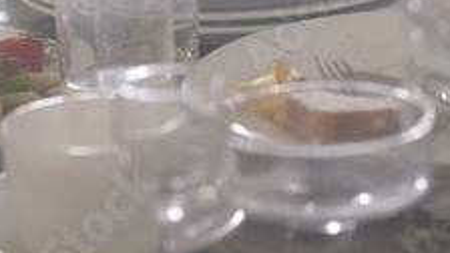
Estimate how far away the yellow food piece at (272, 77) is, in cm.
110.2
